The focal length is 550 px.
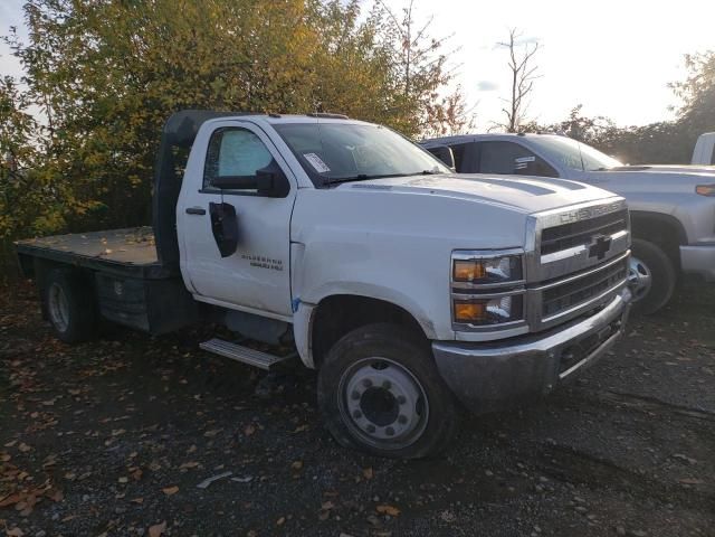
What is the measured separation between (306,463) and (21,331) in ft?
15.5

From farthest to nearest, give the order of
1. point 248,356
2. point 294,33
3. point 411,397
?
point 294,33 → point 248,356 → point 411,397

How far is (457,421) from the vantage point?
3.10 m

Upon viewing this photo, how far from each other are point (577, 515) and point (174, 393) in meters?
3.18

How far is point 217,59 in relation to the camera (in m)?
7.66

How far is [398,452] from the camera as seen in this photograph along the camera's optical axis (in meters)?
3.28

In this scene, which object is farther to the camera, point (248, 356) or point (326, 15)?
point (326, 15)

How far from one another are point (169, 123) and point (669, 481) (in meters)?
4.35

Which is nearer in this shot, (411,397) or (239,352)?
(411,397)

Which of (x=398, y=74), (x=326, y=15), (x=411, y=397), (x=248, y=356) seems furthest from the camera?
(x=398, y=74)

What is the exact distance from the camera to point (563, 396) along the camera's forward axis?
4.09m

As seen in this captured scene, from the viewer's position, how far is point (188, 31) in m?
7.41

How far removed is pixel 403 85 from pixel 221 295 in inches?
326

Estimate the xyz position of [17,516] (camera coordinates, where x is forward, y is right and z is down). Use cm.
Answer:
(301, -186, 136)

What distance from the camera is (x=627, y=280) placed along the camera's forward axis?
13.0ft

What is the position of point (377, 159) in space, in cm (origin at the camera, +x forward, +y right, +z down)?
(412, 15, -82)

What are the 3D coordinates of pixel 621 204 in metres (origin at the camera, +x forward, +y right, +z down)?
(3.82, 1.84, -0.45)

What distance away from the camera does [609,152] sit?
55.8 ft

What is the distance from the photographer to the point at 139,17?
24.3 ft

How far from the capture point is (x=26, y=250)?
612 cm

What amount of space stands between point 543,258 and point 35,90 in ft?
23.4

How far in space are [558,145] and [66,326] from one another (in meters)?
5.86
